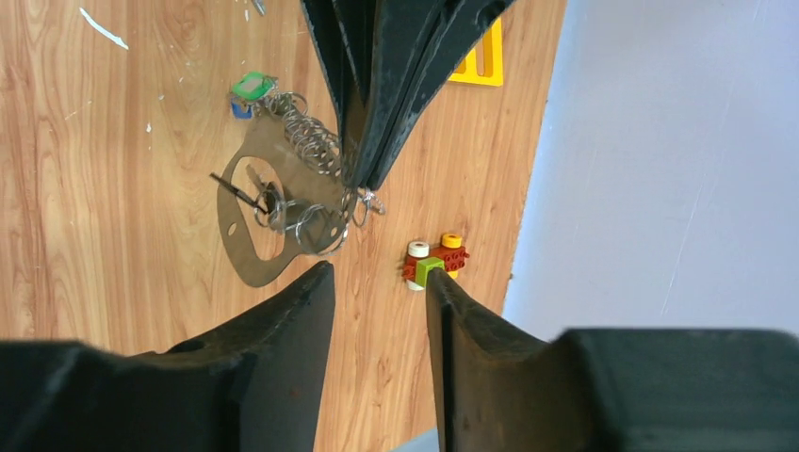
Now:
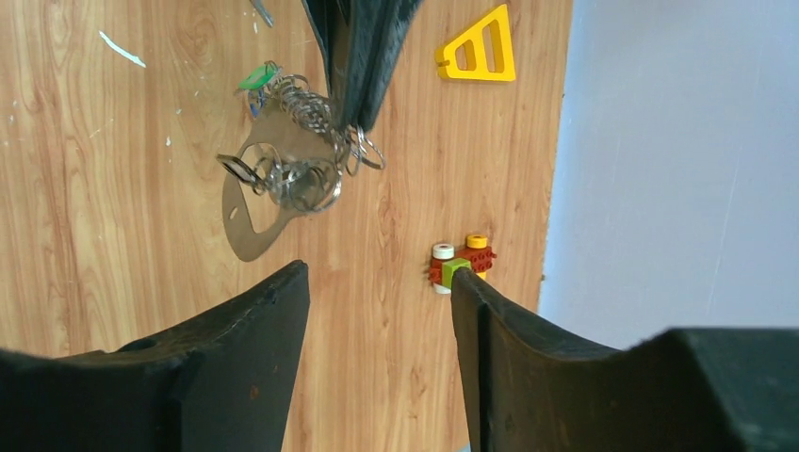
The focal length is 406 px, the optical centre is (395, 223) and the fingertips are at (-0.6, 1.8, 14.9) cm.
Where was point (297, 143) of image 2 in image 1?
[299, 174]
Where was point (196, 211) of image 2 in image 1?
[174, 200]
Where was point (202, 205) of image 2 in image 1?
[180, 194]
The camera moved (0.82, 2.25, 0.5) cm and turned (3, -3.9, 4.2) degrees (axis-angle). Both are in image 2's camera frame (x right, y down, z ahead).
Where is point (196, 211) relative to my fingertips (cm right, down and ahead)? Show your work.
Same point in image 1: (174, 200)
Lens distortion: small
Without the rotation = (174, 200) rotated by (-3, 3.9, -4.2) degrees = (208, 236)
Shift in y = 236 - 211 = 25 px
Pixels from centre = 236 - 223 = 13 px
Depth = (focal length * move down - pixels from centre * move ahead) / shift = (406 * 2.25 - 13 * 0.5) / 25 = (913.5 - 6.5) / 25 = 907 / 25 = 36.3 cm
Right of the camera = (x - centre x) * depth / focal length = (196 - 395) * 36.3 / 406 = -17.8 cm
Down from the camera = (y - centre y) * depth / focal length = (211 - 223) * 36.3 / 406 = -1.1 cm
Offset = (right, down, depth) - fingertips = (-17.8, -1.1, 36.3) - (-0.6, 1.8, 14.9) = (-17.2, -2.9, 21.4) cm
Between the fingers? no
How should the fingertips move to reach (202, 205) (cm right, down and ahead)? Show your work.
Same point in image 1: (180, 194)
Lens distortion: small
Without the rotation = (180, 194) rotated by (-3, 3.9, -4.2) degrees = (214, 230)
Shift in y = 230 - 205 = 25 px
Pixels from centre = 230 - 223 = 7 px
Depth = (focal length * move down - pixels from centre * move ahead) / shift = (406 * 2.25 - 7 * 0.5) / 25 = (913.5 - 3.5) / 25 = 910 / 25 = 36.4 cm
Right of the camera: about -17.5 cm
Down from the camera: about -1.6 cm
Offset = (right, down, depth) - fingertips = (-17.5, -1.6, 36.4) - (-0.6, 1.8, 14.9) = (-16.9, -3.4, 21.5) cm
Between the fingers? no
